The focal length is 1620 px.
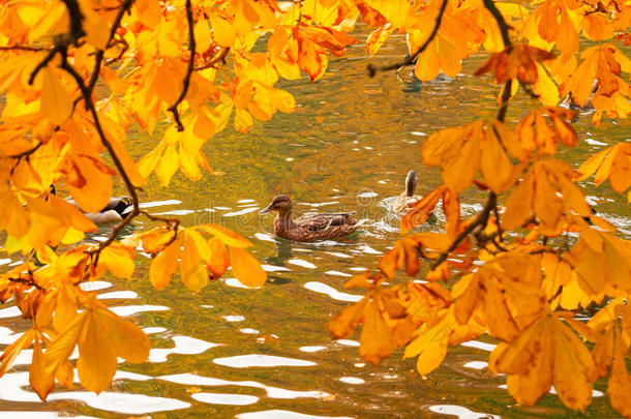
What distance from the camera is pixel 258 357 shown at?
1203 centimetres

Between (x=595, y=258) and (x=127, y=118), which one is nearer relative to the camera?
(x=595, y=258)

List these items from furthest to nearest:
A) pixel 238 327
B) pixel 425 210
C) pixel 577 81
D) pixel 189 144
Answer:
pixel 238 327
pixel 577 81
pixel 189 144
pixel 425 210

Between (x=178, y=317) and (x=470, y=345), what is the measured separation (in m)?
2.78

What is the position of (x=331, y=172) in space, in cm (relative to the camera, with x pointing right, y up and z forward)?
(20, 47, 2050)

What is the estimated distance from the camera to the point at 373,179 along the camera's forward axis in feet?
66.5

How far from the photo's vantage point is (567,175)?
3902mm

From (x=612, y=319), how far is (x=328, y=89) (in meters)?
23.3

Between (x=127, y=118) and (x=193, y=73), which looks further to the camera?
(x=127, y=118)

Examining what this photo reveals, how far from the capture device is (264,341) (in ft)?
41.2

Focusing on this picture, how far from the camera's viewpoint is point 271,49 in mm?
6090

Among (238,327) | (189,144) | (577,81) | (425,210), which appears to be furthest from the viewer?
(238,327)

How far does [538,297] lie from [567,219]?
8.1 inches

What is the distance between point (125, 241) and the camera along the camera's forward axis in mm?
5641

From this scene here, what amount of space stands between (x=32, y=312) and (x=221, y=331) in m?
7.44

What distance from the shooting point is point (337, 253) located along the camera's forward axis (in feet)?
54.3

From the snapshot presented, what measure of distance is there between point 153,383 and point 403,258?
7.10m

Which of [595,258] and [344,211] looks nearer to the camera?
[595,258]

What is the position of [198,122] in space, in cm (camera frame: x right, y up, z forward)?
(-41, 31, 569)

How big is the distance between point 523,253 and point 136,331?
1101 millimetres

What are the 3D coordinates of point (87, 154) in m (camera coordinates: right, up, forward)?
(-0.61, 0.15, 4.34)

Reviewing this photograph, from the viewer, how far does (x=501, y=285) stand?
4195mm

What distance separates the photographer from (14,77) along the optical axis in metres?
3.64
